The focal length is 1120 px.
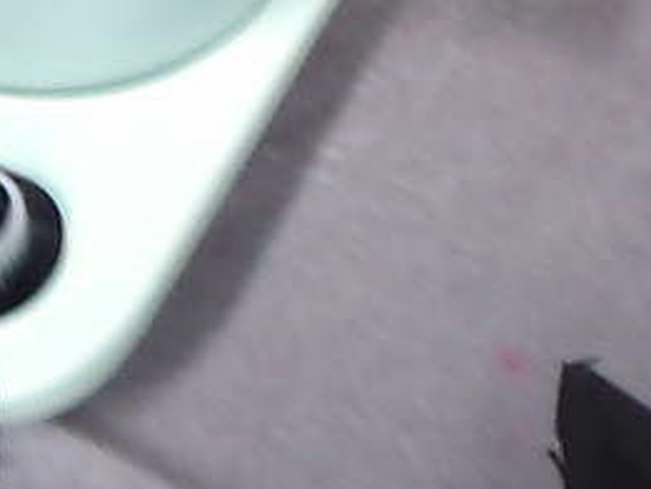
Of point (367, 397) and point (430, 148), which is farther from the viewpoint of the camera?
point (430, 148)

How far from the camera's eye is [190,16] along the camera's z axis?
329 mm

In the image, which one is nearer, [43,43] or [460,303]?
[43,43]

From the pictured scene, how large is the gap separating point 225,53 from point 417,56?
0.104 m

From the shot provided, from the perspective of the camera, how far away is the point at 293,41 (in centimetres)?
36.0

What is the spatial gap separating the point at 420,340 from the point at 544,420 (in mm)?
46

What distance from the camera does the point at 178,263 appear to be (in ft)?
1.067

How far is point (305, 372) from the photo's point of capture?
1.198 ft

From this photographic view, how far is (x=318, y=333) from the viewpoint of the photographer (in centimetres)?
37.2

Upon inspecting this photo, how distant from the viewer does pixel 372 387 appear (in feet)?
1.200

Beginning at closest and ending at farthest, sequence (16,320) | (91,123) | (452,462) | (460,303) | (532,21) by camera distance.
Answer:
1. (16,320)
2. (91,123)
3. (452,462)
4. (460,303)
5. (532,21)

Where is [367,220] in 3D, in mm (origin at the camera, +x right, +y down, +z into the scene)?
(15, -8, 394)

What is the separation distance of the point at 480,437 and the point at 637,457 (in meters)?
0.266

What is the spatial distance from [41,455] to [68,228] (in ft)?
0.239

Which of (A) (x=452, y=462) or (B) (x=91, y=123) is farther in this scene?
(A) (x=452, y=462)

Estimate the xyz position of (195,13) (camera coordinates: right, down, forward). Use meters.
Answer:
(-0.039, -0.069, 0.329)

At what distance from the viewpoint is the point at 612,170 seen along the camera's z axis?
16.36 inches

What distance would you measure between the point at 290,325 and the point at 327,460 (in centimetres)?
4.5

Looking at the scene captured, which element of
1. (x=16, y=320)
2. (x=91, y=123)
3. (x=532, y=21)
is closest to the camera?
(x=16, y=320)

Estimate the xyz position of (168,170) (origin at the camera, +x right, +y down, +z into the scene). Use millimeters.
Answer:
(-47, -22, 330)

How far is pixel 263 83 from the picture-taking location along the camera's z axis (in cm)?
35.0

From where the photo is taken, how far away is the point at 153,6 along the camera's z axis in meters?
0.314

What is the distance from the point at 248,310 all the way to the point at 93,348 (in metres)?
0.080
